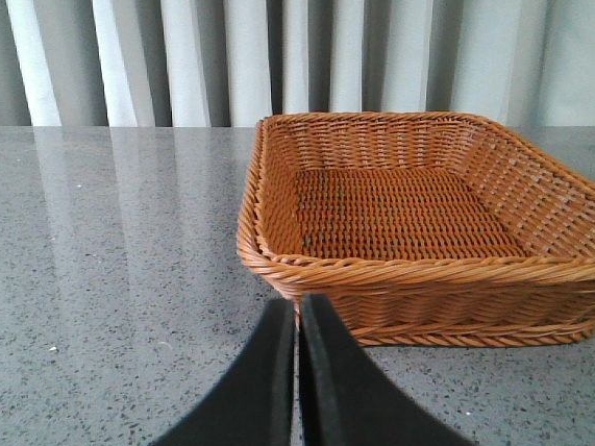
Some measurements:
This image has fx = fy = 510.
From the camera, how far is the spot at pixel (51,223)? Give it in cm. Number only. 46
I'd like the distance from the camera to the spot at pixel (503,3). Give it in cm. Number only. 68
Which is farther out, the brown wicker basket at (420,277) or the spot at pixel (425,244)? spot at pixel (425,244)
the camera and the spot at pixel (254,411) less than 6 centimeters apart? no
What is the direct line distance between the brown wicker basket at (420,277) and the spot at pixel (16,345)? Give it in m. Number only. 0.24
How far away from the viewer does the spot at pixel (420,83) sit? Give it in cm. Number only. 74
